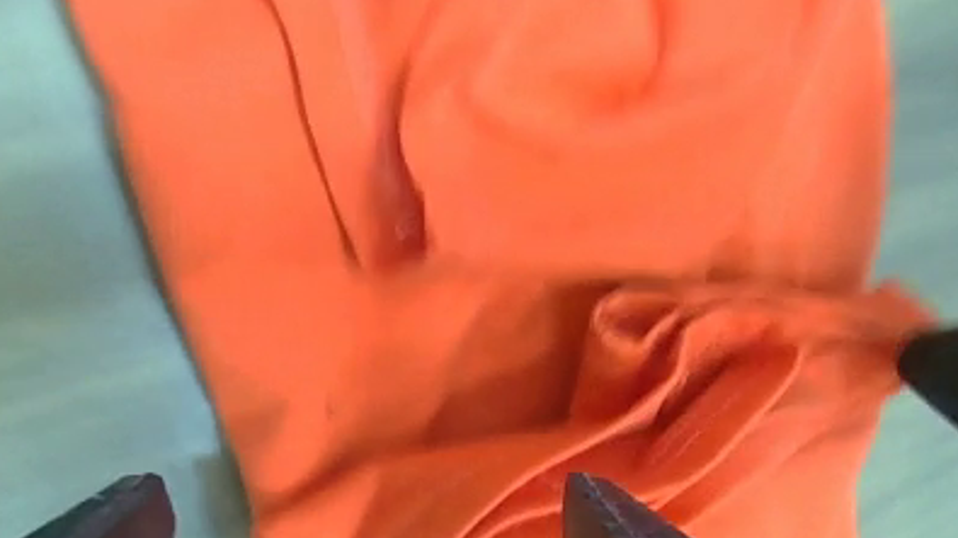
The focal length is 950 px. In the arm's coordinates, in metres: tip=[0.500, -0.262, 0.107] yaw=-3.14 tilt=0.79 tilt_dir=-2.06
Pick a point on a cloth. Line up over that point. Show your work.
Cloth: pixel (500, 86)
Where the gripper would land: (233, 398)
Error right in the image ≈ 0.060 m
Error up in the image ≈ 0.069 m
Image right, in the arm's axes = (cos(yaw), sin(yaw)) = (cos(-3.14), sin(-3.14)) = (-1.000, -0.002)
Image up, in the arm's axes = (-sin(yaw), cos(yaw)) = (0.002, -1.000)
Move = error right × image right + error up × image up = 0.060 × (-1.000, -0.002) + 0.069 × (0.002, -1.000) = (-0.060, -0.069) m
Target = tip + move = (0.500, -0.262) + (-0.060, -0.069) = (0.440, -0.331) m
Length of the move = √((-0.060)² + (-0.069)²) = 0.091 m
Lined up to begin with (within 0.02 m)? 0.091 ≥ 0.02, so no
